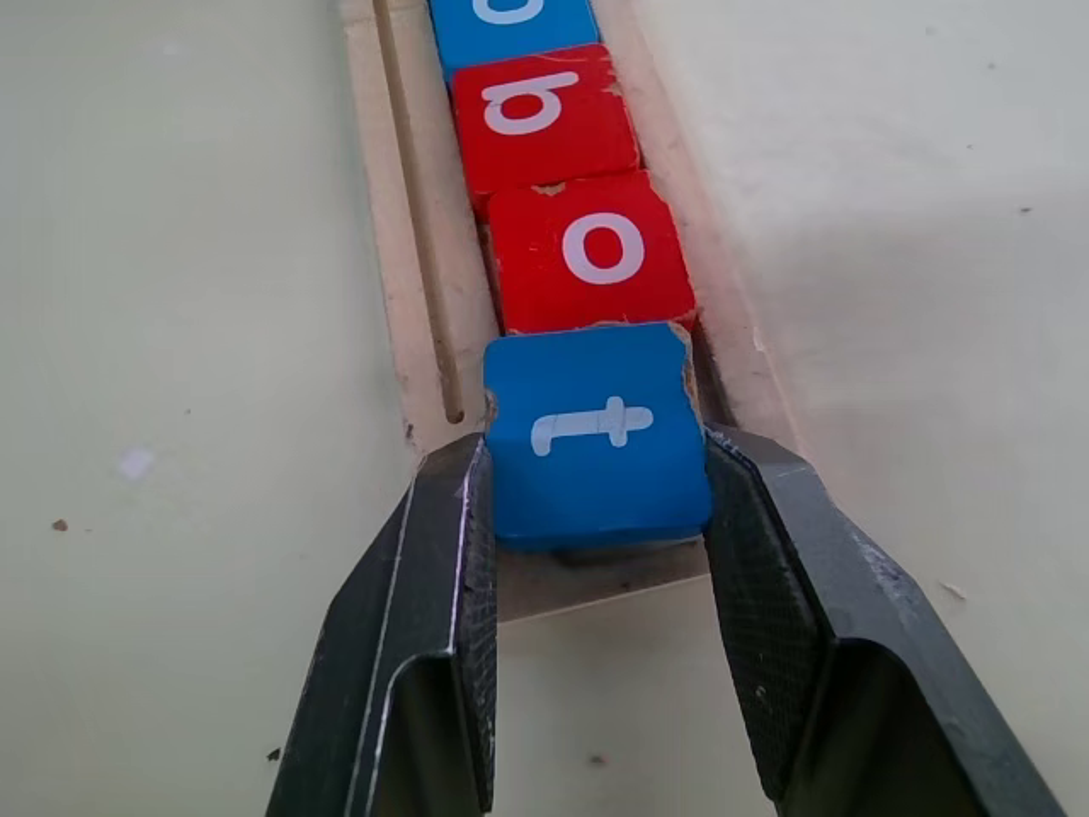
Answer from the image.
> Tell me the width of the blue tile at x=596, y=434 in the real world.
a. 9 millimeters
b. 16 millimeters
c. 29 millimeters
c
